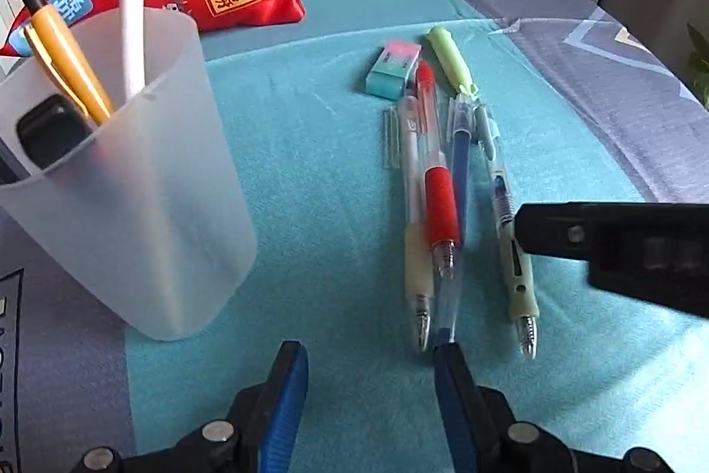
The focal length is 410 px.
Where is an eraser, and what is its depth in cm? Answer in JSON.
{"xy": [393, 67], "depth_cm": 21.0}
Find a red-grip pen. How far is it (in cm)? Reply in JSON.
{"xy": [440, 208], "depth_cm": 15.8}
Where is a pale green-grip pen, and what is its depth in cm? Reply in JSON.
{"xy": [509, 242], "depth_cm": 15.5}
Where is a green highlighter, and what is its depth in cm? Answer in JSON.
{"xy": [450, 62], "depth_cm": 21.7}
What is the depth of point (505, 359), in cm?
13.8
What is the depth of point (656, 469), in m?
0.060
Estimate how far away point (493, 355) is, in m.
0.139
